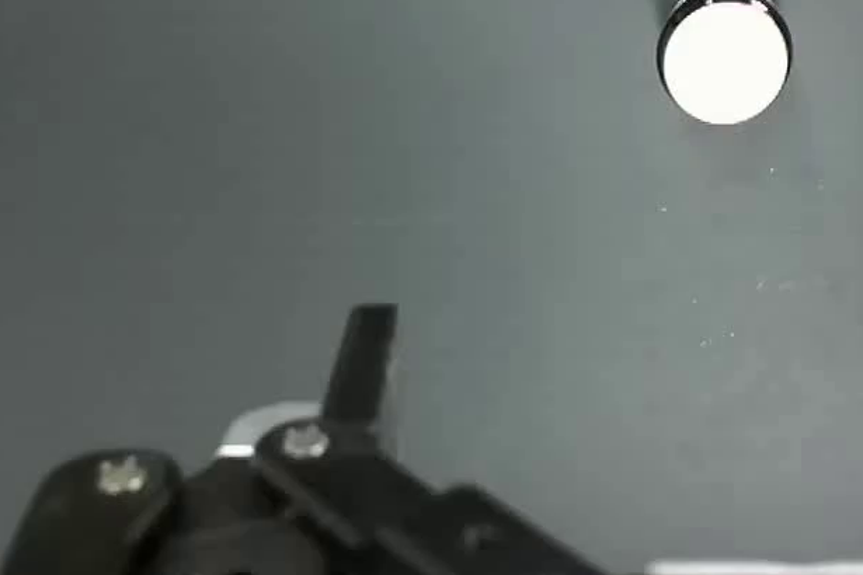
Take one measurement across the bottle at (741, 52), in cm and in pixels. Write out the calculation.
Physical size ≈ 6.0 cm
Endpoints: (656, 52), (792, 52)
Size in the image = 792 − 656 = 136 px
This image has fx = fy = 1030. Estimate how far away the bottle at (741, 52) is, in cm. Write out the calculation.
Distance = focal length × physical size / size in the image = 1030 × 6.0 / 136 = 45.4 cm
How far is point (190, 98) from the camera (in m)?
0.650
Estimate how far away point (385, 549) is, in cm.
9.1
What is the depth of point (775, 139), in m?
0.591
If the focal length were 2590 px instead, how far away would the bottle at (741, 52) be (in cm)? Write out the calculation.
Distance = focal length × physical size / size in the image = 2590 × 6.0 / 136 = 114.3 cm
